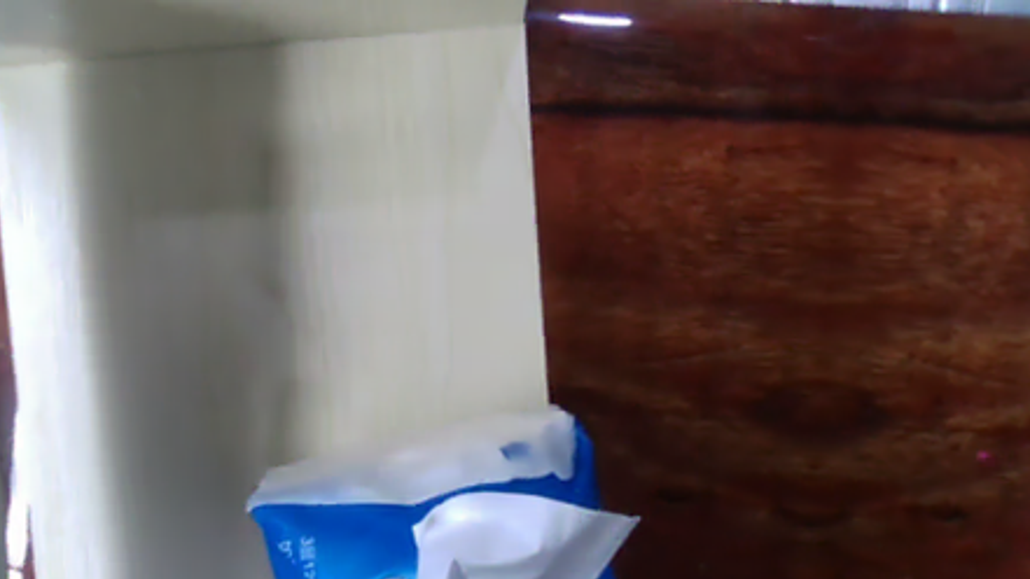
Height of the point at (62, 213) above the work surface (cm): 26.1
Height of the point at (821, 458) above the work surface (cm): 0.0
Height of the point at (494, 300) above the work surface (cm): 26.1
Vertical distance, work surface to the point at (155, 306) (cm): 26.1
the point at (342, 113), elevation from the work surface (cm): 26.1
